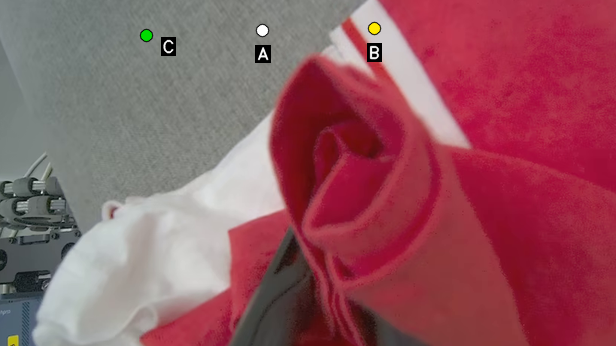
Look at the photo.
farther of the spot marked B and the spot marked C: the spot marked C
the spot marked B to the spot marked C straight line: 9 cm
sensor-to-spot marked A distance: 13 cm
